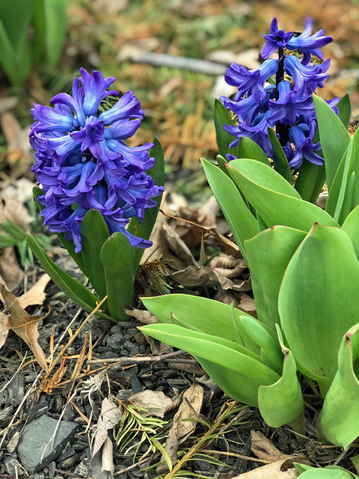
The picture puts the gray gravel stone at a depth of 47.4 centimeters.
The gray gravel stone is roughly 3.0 centimeters across.
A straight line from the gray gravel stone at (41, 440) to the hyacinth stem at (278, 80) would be 31.2 centimeters long.
